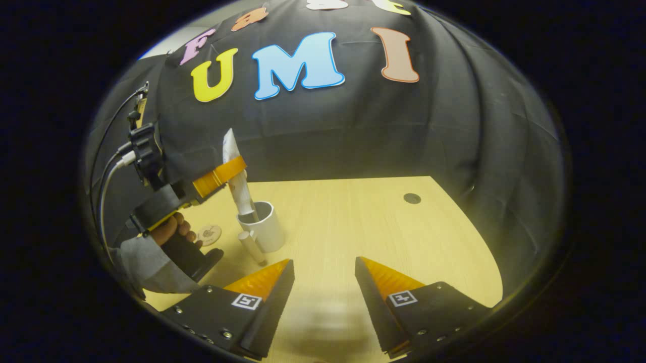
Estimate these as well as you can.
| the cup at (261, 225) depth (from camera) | 27.1 cm |
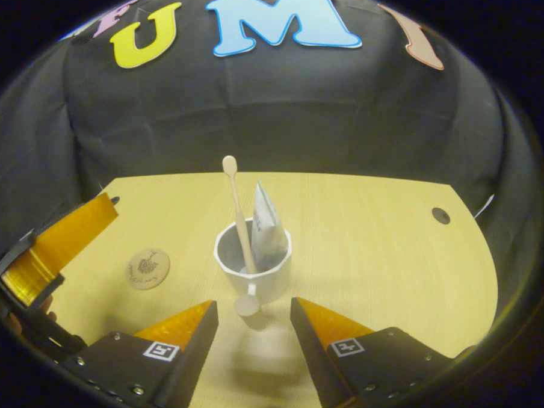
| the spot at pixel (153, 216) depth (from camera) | 37.3 cm |
